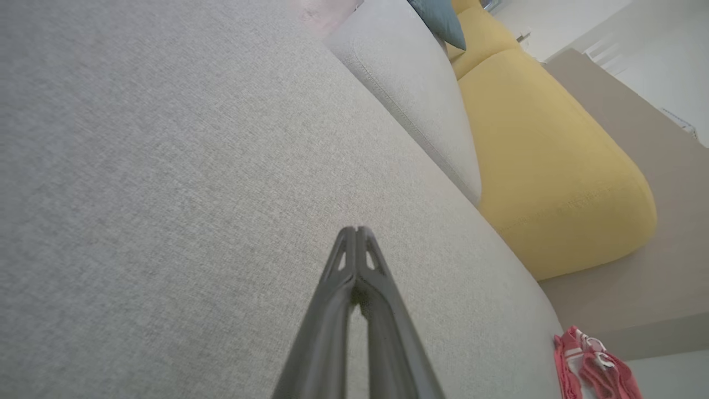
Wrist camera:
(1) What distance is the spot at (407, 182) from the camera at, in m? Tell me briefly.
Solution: The spot at (407, 182) lies at roughly 0.334 m from the camera.
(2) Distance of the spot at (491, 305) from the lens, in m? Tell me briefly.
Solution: Looking through the camera, the spot at (491, 305) is about 0.349 m away.
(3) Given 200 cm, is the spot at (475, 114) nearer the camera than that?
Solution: yes
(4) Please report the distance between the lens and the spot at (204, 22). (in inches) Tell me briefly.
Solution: From where the picture was taken, the spot at (204, 22) is about 8.6 in away.
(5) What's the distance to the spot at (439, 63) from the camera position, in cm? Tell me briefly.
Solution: From where the picture was taken, the spot at (439, 63) is about 102.2 cm away.
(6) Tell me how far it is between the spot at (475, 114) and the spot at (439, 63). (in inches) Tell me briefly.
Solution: The distance of the spot at (475, 114) from the spot at (439, 63) is about 10.6 in.
